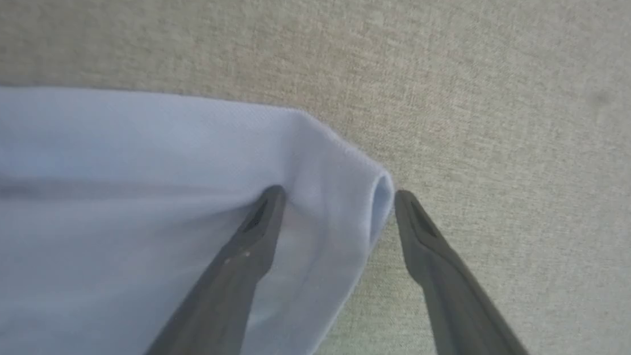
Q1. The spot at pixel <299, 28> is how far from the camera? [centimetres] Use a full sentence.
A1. Relative to the camera, the spot at pixel <299, 28> sits at a depth of 8.5 cm.

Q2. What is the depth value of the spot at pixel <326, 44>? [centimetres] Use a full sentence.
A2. The spot at pixel <326, 44> appears at a camera distance of 8.8 cm.

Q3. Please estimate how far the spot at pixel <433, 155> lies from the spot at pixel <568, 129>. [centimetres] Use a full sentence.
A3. The straight-line distance between the spot at pixel <433, 155> and the spot at pixel <568, 129> is 7.7 cm.

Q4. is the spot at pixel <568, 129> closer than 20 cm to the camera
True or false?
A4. True.

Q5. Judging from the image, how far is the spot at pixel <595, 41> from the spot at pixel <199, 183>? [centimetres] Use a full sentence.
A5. Between the spot at pixel <595, 41> and the spot at pixel <199, 183>, the distance is 18.1 cm.

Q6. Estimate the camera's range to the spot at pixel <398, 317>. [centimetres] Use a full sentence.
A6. From the viewpoint of this photo, the spot at pixel <398, 317> is 11.6 cm away.

